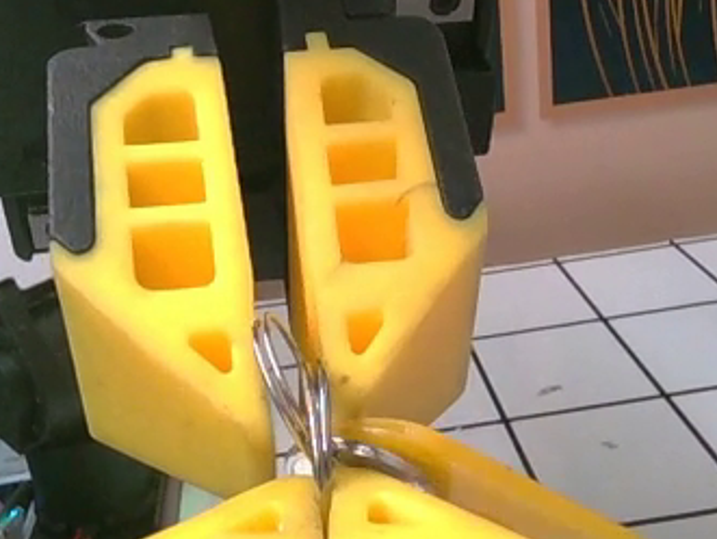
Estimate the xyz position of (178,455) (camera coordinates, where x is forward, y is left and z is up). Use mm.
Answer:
(111, 23, -24)

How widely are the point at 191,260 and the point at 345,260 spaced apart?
0.021 metres

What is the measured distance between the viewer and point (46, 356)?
1.318 ft

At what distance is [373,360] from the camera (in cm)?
10.4

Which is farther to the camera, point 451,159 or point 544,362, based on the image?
point 544,362

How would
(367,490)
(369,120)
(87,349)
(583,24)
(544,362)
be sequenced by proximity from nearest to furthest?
(367,490), (87,349), (369,120), (544,362), (583,24)

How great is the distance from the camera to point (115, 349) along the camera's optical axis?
0.108 meters

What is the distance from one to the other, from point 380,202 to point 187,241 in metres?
0.027

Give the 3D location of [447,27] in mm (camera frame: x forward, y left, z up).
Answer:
(167, -17, 48)

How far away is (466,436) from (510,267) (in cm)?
23.1

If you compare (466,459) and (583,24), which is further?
(583,24)

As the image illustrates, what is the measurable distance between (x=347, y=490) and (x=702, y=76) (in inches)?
29.99

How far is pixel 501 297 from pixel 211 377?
23.28 inches

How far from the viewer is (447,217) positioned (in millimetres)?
117

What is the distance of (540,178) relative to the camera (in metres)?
0.773

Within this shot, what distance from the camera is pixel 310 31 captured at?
0.441 ft

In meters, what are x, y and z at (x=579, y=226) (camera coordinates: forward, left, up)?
(0.790, -0.200, 0.040)

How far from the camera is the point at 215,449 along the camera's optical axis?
0.105 metres

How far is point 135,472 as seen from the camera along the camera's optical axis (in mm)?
464

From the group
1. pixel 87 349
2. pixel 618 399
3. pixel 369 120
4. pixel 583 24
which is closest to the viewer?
pixel 87 349

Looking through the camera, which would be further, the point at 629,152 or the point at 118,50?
the point at 629,152

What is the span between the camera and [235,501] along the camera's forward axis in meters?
0.083

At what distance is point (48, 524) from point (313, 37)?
1.326ft
